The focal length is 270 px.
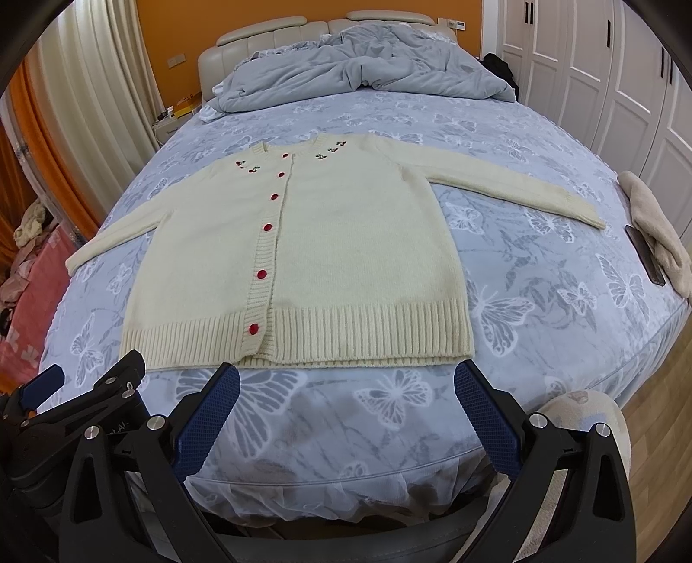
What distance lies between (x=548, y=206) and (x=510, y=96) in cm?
98.1

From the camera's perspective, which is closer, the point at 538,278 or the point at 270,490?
the point at 270,490

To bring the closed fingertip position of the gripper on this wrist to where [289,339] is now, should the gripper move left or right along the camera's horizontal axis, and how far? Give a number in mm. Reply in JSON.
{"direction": "left", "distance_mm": 62}

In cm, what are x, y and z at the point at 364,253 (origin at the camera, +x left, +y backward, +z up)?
(-2.2, -33.3, 4.7)

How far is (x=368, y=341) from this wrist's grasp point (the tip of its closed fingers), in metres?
0.140

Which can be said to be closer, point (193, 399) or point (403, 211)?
point (193, 399)

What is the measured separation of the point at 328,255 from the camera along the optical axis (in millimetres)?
333

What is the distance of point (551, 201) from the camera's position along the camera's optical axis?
0.387 m

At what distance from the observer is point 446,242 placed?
32.5 centimetres

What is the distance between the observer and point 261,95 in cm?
83.8

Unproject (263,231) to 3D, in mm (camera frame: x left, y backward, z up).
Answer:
(120, -368, 87)

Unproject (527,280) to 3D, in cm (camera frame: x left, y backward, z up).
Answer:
(-23.7, -29.8, 1.4)

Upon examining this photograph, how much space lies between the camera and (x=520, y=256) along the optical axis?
32.3cm

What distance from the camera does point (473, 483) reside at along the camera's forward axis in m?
0.213

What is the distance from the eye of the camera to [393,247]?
0.337 m

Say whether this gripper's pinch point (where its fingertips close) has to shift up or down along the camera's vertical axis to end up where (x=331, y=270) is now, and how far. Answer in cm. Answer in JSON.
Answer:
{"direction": "up", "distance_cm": 6.2}

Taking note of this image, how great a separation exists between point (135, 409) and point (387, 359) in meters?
0.222

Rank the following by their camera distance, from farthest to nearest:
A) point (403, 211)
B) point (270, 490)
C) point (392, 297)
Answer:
point (403, 211), point (392, 297), point (270, 490)

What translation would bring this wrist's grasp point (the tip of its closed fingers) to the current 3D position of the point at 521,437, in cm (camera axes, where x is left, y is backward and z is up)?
(-5.3, 6.8, -0.8)

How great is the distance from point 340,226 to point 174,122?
1928mm

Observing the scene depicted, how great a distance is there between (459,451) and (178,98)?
2561 mm

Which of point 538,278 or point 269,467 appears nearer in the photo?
point 269,467

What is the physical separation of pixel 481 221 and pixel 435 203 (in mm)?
79

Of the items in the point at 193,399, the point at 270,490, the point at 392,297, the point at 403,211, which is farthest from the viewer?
the point at 403,211

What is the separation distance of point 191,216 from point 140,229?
0.152m

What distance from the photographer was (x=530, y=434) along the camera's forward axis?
0.201 feet

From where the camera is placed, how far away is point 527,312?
0.272 meters
